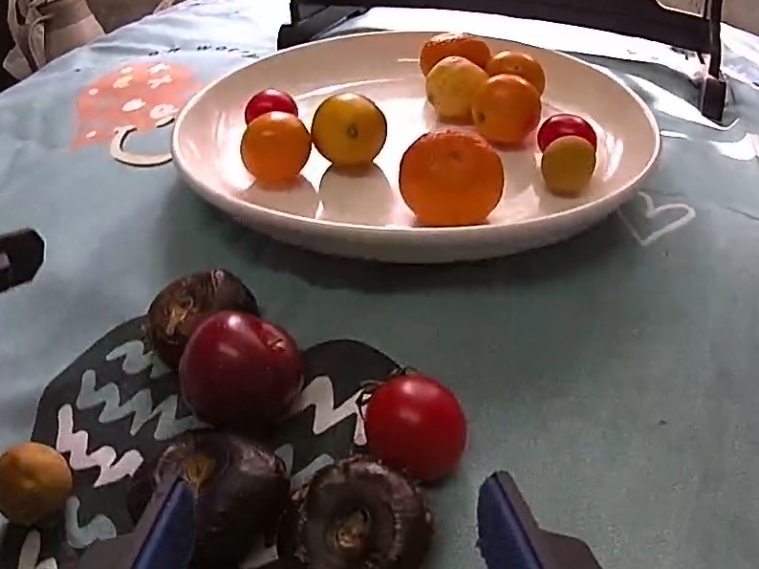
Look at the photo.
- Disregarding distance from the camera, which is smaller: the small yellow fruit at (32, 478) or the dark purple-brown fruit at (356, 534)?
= small yellow fruit
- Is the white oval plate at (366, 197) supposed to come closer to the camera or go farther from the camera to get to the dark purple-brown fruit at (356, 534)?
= closer
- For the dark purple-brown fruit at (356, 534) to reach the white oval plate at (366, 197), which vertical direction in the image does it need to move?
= up
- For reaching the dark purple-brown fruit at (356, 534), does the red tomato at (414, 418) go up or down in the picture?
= down
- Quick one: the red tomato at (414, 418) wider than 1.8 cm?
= Yes.
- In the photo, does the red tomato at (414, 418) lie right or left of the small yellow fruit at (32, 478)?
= right
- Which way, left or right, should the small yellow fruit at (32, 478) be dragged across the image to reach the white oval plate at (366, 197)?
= right
